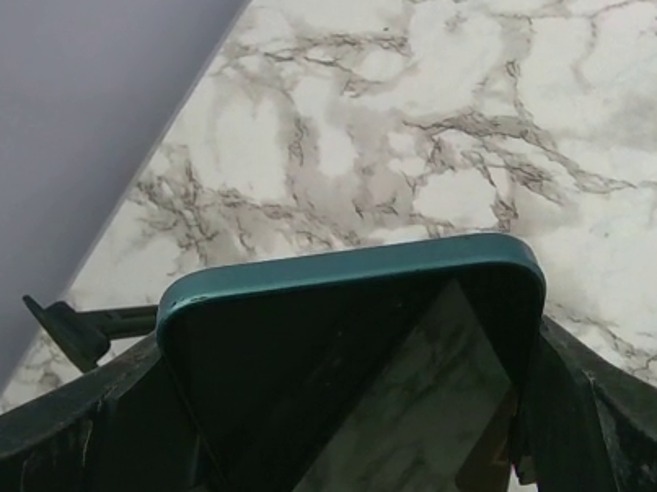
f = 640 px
Q: Which has the larger depth value, the point at (537, 15) or the point at (157, 189)?
(A) the point at (157, 189) (B) the point at (537, 15)
A: (A) the point at (157, 189)
Q: Camera distance of the point at (103, 124)?
(A) 0.80 m (B) 0.39 m (C) 0.56 m
A: (C) 0.56 m
Q: Calculate the distance from the point at (537, 15) to the point at (103, 124).
(A) 0.60 m (B) 1.69 m (C) 0.36 m (D) 1.01 m
A: (C) 0.36 m
Q: Estimate the true distance between the point at (171, 224) and the point at (157, 189).
(A) 0.02 m (B) 0.07 m (C) 0.04 m
A: (C) 0.04 m
Q: From the camera, how far is the point at (160, 80)?
(A) 0.58 m (B) 1.11 m (C) 2.12 m (D) 0.30 m
A: (A) 0.58 m
Q: Which has the lower depth value, the point at (92, 352) or the point at (171, 224)?
(A) the point at (171, 224) (B) the point at (92, 352)
A: (B) the point at (92, 352)
Q: At what distance from the camera does the point at (196, 105) appear?
(A) 0.18 m (B) 0.32 m (C) 0.94 m (D) 0.55 m
A: (D) 0.55 m
